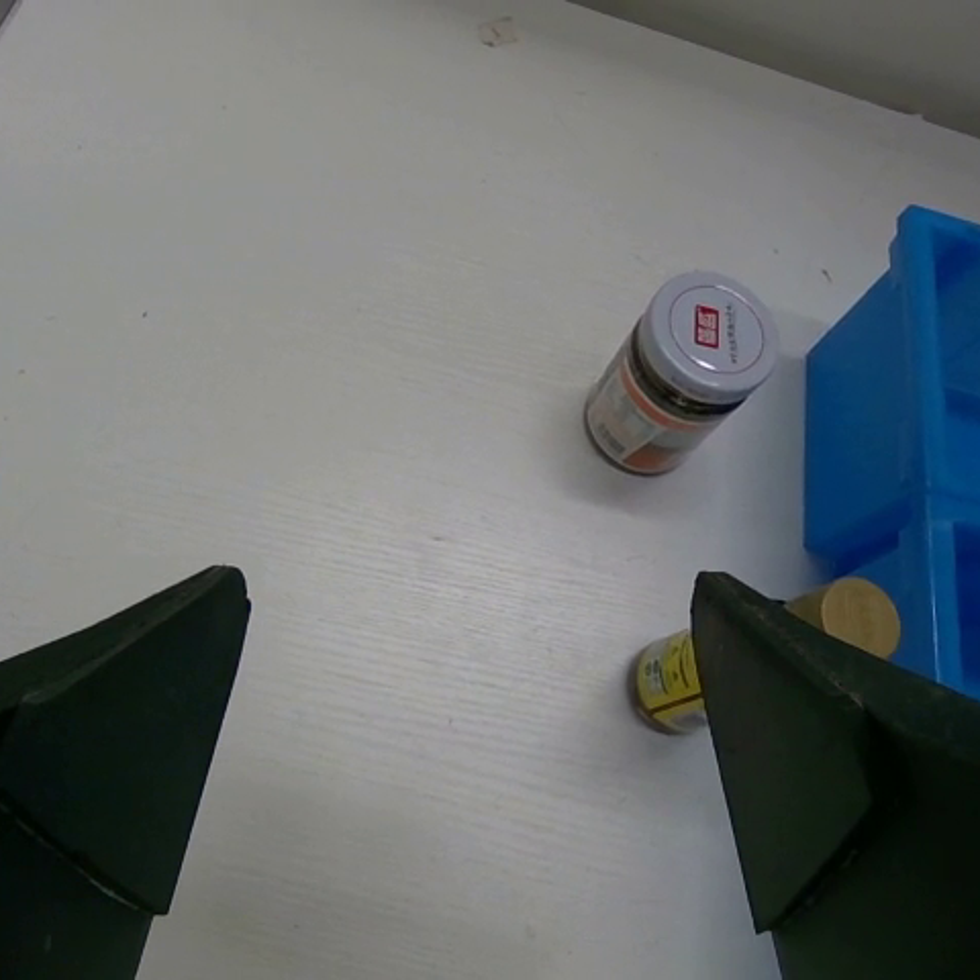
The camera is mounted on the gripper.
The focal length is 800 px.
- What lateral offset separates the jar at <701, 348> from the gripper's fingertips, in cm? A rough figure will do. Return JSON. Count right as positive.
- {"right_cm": 9}
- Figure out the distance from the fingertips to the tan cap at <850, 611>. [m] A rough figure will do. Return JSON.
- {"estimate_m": 0.15}
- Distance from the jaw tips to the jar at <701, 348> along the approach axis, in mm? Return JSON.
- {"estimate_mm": 187}
